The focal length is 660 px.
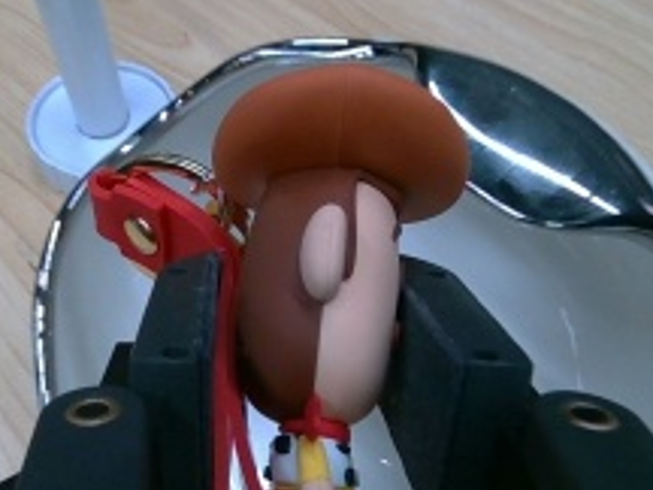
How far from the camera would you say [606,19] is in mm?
306

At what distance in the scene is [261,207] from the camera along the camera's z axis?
0.096 meters

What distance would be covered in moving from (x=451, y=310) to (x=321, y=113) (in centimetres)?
3.1

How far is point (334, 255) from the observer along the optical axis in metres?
0.085

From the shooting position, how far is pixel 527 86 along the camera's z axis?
0.387 ft

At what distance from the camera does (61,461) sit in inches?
2.32

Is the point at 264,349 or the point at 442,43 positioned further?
the point at 442,43

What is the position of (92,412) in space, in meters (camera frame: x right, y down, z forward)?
(-0.026, 0.018, 0.068)

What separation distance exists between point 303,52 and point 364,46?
0.012 meters

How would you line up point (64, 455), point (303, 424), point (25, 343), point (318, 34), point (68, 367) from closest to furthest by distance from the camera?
1. point (64, 455)
2. point (303, 424)
3. point (68, 367)
4. point (25, 343)
5. point (318, 34)

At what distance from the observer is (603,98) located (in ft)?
0.926

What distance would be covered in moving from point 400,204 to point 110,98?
166 millimetres

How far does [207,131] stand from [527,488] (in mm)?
109

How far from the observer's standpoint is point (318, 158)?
0.306ft

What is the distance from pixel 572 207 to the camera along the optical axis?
0.107 m

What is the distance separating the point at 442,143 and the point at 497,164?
0.021 m

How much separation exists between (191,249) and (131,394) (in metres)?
0.046

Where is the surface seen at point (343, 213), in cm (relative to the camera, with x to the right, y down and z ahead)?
(0.2, -0.4, 8.7)

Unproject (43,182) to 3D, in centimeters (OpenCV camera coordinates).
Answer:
(-11.0, -2.4, 24.6)

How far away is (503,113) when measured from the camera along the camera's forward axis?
0.113 metres

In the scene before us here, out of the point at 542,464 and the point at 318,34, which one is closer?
the point at 542,464

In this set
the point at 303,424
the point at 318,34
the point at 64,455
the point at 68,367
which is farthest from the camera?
the point at 318,34

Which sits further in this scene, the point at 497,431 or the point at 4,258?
the point at 4,258
